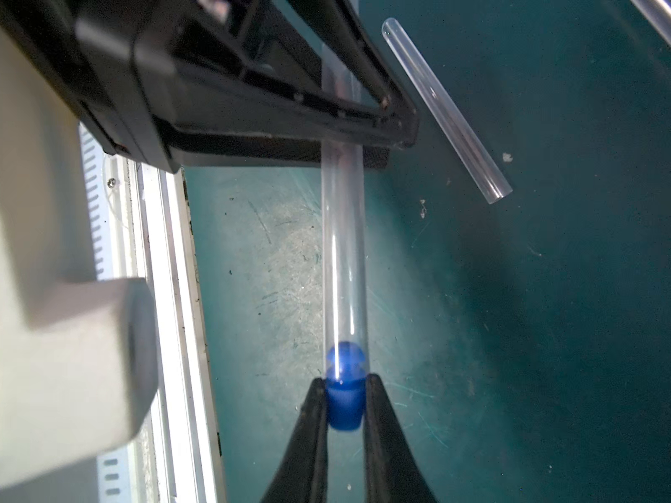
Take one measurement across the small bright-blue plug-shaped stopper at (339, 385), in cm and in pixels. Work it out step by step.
Physical span ≈ 1.2 cm
Opposite edges: (325, 385), (365, 387)
Span in pixels = √((365 − 325)² + (387 − 385)²) = 40 px
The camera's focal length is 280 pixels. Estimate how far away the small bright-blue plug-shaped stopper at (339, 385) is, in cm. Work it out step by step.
Distance from the camera = focal length × physical span / span in pixels = 280 × 1.2 / 40 = 8.4 cm
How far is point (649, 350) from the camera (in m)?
0.15
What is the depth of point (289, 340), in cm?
21.6
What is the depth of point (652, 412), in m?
0.15
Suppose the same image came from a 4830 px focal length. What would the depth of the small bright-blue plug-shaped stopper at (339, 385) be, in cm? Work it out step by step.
Distance from the camera = focal length × physical span / span in pixels = 4830 × 1.2 / 40 = 144.9 cm
